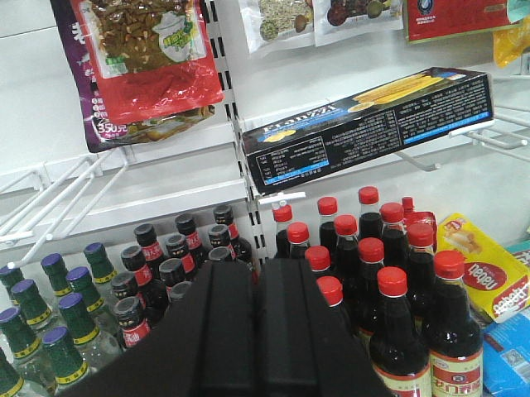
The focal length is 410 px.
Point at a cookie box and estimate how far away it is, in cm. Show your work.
Position in the image: (372, 121)
Endpoints: (247, 164), (490, 86)
Span in the image = √((490 − 247)² + (164 − 86)²) = 255 px
Physical span ≈ 19.8 cm
Depth = focal length × physical span / span in the image = 410 × 19.8 / 255 = 31.8 cm
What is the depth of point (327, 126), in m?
0.321
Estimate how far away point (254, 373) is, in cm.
7.1
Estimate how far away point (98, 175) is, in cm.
63.0
